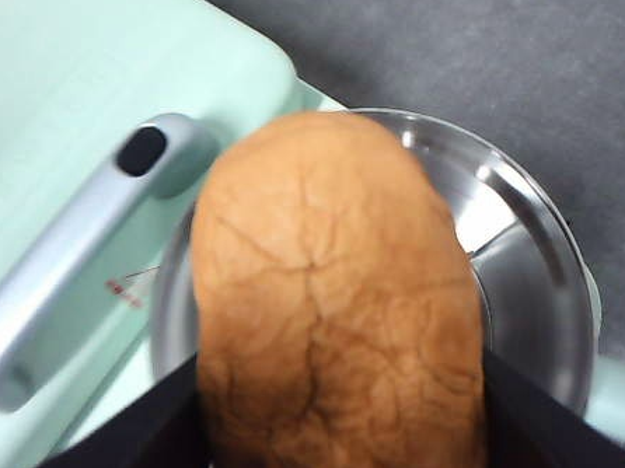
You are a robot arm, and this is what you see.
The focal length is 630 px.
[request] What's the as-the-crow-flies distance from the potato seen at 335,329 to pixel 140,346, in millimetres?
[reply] 234
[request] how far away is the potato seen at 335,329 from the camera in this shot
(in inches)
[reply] 3.8
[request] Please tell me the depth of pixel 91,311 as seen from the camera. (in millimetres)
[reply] 281
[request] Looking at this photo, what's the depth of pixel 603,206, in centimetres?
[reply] 36.9
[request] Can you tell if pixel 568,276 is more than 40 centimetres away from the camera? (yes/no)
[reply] No.
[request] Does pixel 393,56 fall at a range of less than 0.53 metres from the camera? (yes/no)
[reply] Yes.
